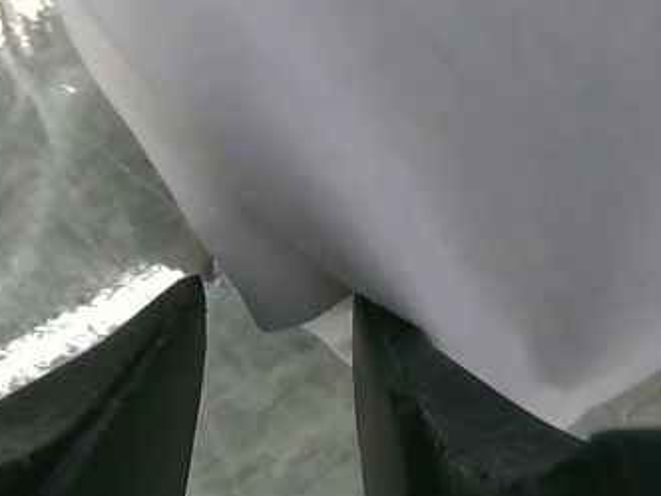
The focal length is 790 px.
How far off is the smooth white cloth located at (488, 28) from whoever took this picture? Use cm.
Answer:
I'd estimate 13.3 cm.
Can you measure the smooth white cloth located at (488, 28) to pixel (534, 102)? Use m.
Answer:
About 0.016 m, straight-line.
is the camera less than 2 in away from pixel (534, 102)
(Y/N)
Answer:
N
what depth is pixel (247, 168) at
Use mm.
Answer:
135 mm or so.
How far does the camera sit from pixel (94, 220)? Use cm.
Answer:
Roughly 14.8 cm from the viewpoint.
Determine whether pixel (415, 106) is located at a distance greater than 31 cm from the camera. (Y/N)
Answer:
N
